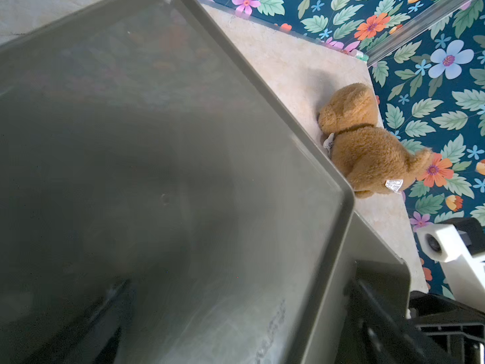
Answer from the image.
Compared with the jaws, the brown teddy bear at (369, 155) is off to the right.
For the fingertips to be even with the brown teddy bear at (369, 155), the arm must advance 31.9 centimeters.
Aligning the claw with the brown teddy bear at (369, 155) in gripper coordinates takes 23.6 centimeters right and 8.7 centimeters down.
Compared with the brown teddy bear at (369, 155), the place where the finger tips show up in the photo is lower.
